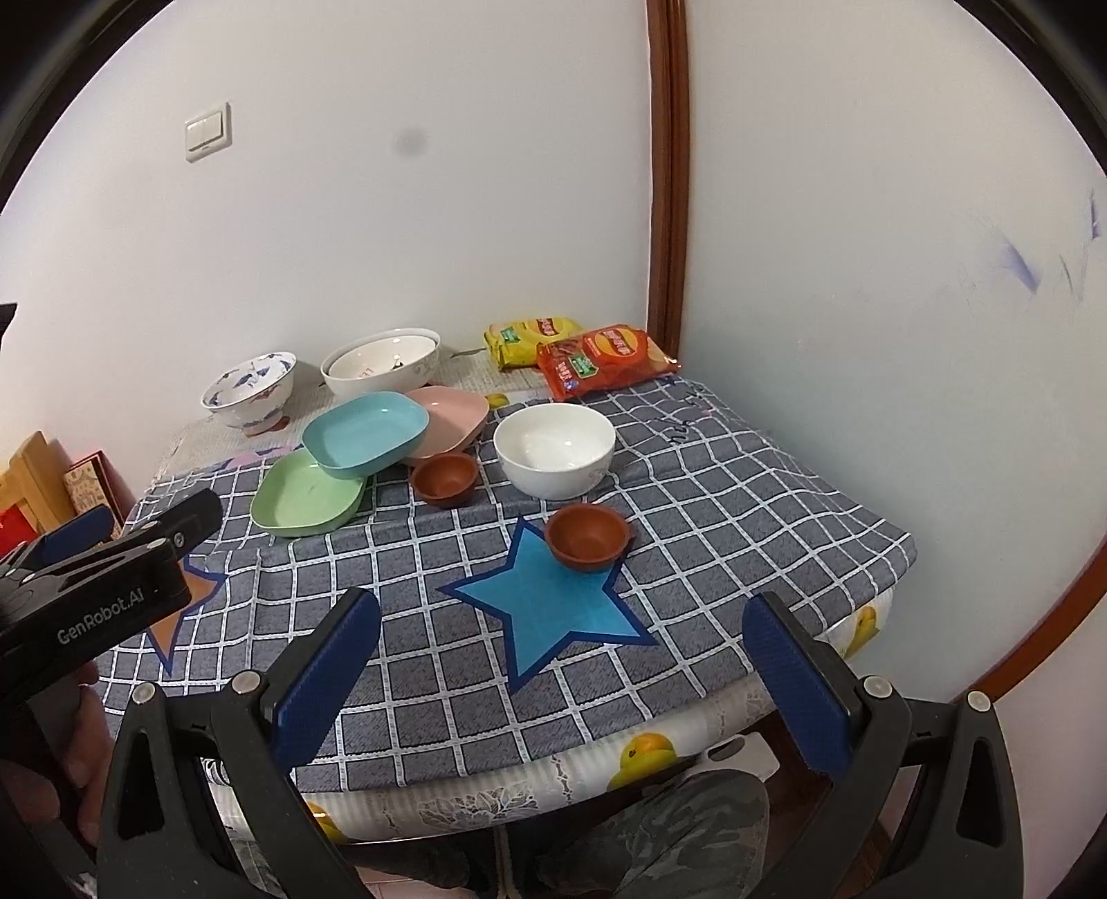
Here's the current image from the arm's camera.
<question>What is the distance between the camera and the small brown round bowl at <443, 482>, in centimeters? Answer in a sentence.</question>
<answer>The small brown round bowl at <443, 482> has a depth from the camera of 44.0cm.</answer>
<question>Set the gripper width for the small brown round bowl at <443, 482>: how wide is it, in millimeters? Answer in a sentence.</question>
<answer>Edge to edge, the small brown round bowl at <443, 482> spans 70mm.</answer>
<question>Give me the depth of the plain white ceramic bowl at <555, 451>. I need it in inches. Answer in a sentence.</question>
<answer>Seen from the camera, the plain white ceramic bowl at <555, 451> lies at a depth of 18.2in.</answer>
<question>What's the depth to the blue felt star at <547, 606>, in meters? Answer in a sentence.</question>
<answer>Measured from the camera, the blue felt star at <547, 606> is 0.331m away.</answer>
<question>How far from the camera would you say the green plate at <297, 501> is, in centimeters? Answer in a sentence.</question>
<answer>The green plate at <297, 501> lies at roughly 42.7cm from the camera.</answer>
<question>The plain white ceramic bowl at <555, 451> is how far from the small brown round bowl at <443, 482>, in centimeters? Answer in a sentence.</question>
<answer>The 3D distance between the small brown round bowl at <443, 482> and the plain white ceramic bowl at <555, 451> comes to 12.5cm.</answer>
